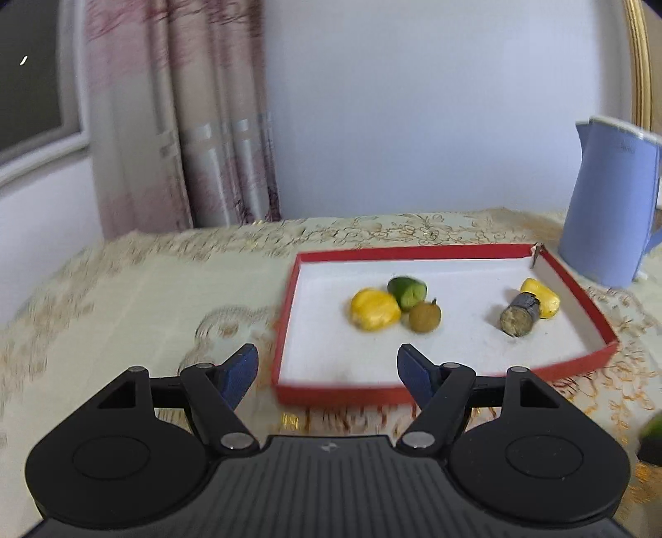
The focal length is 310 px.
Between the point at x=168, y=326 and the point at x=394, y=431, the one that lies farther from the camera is the point at x=168, y=326.
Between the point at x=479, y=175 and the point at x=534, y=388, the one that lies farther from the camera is the point at x=479, y=175.
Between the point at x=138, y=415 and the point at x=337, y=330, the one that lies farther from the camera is the point at x=337, y=330.
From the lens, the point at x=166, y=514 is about 1.4 in away.
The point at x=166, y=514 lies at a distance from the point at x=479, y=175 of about 42.8 in.
